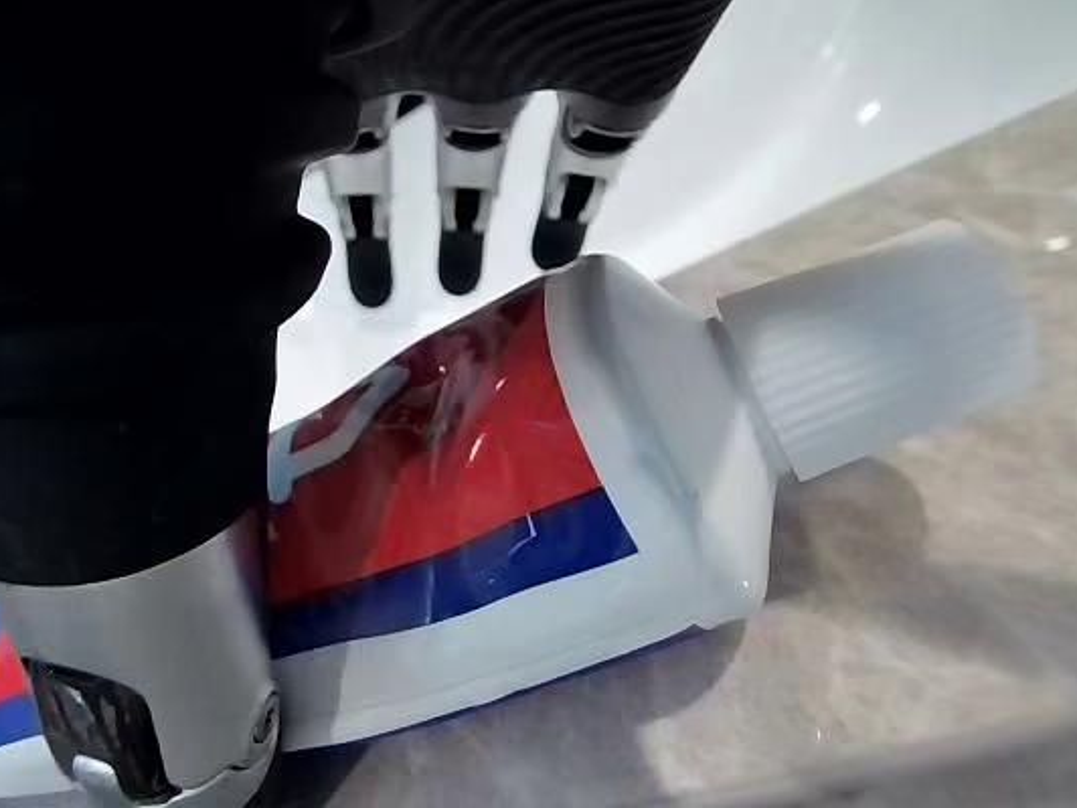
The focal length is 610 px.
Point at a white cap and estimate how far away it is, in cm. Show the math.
Pixel: (869, 351)
Opposite edges: (756, 391), (1015, 292)
Size in the image = sqrt((1015 - 756)^2 + (391 - 292)^2) = 277 px
Actual size: about 3.9 cm
Depth = focal length * actual size / size in the image = 610 * 3.9 / 277 = 8.6 cm
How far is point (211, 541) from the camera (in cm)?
7.2
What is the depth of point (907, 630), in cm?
9.2
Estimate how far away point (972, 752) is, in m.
0.079
